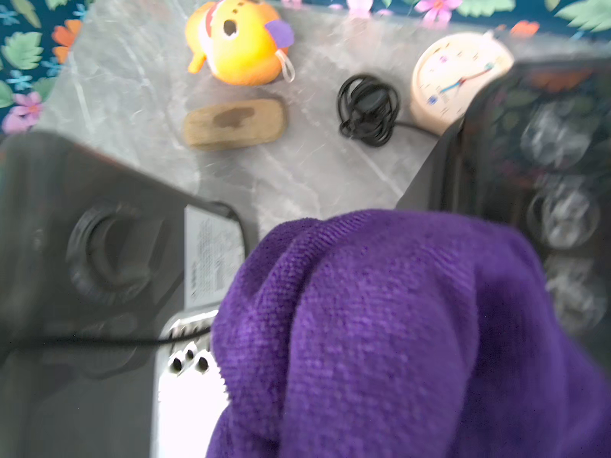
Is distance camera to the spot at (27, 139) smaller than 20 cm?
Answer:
Yes.
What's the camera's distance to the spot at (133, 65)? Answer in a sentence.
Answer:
I'd say 49.4 cm.
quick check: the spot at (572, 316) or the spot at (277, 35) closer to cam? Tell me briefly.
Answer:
Should be the spot at (572, 316).
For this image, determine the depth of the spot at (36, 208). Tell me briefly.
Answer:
Somewhere near 12.2 cm.
